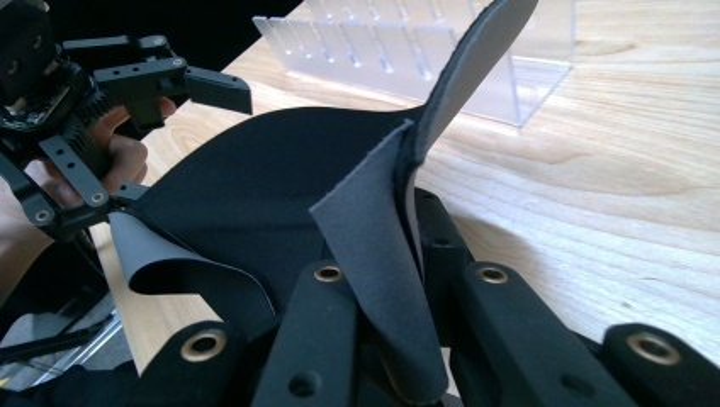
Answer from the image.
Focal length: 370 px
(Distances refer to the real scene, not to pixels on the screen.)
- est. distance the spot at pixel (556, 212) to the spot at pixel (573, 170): 29 millimetres.
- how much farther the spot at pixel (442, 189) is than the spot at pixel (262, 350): 164 millimetres.
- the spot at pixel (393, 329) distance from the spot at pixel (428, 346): 9 millimetres.
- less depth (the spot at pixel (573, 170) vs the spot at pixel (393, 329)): The spot at pixel (393, 329).
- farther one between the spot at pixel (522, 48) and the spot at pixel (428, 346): The spot at pixel (522, 48).
